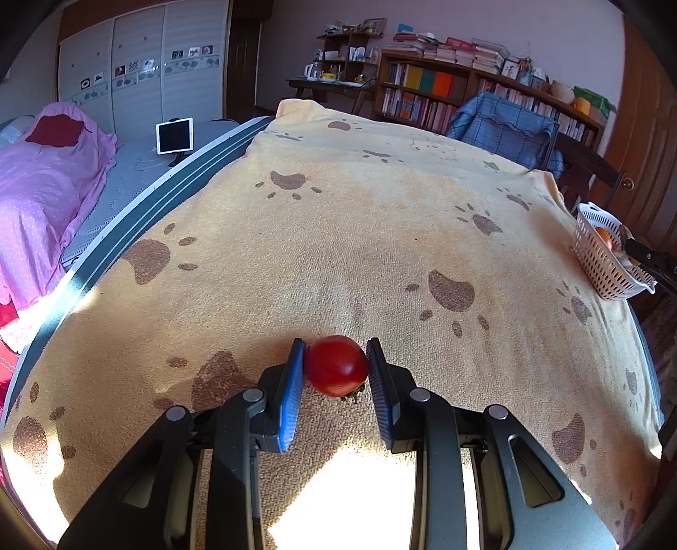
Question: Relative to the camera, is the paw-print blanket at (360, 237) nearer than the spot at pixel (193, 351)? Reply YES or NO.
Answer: NO.

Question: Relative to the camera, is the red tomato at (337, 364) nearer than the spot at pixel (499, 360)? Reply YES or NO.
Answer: YES.

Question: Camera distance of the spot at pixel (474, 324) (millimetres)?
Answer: 170 millimetres.

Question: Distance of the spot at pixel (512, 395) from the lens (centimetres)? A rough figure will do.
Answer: 13 centimetres.

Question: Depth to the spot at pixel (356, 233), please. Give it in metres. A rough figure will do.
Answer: 0.22 metres.

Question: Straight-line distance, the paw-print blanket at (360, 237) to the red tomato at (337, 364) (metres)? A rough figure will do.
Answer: 0.13 metres.

